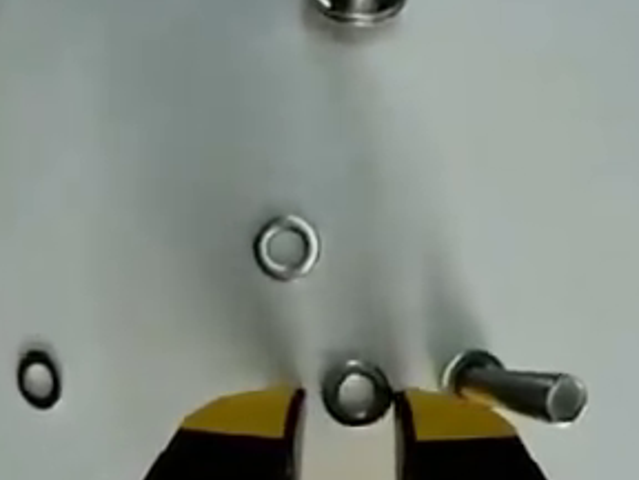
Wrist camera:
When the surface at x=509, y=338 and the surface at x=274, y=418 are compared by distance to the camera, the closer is the surface at x=274, y=418.
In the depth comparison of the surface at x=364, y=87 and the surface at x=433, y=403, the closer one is the surface at x=433, y=403.
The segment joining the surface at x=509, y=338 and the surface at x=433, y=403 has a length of 0.047m.
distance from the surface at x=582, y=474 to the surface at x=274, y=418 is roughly 0.103m
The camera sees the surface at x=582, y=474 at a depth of 0.119m.
